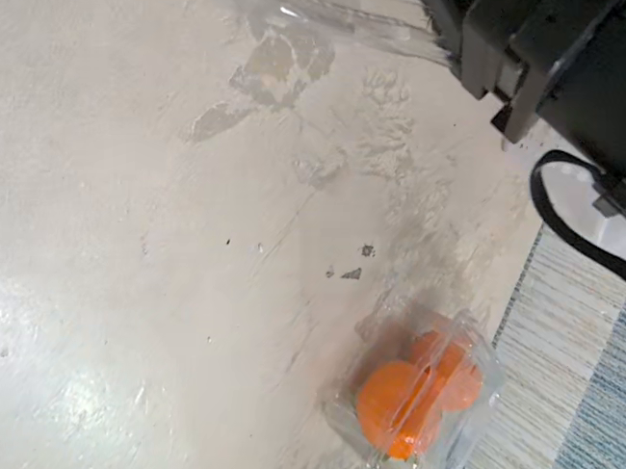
How far should the jaws open to grab the orange seen at (x=398, y=416) in centimetres?
=> around 5.6 centimeters
